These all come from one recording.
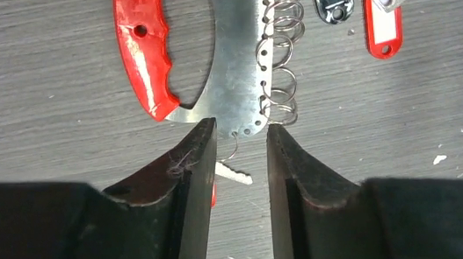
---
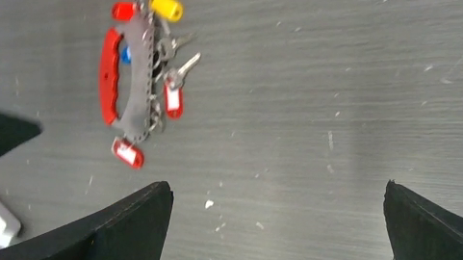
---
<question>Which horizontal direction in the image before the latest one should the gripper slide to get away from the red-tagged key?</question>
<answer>left</answer>
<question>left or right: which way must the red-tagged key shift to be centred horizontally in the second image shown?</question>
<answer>right</answer>
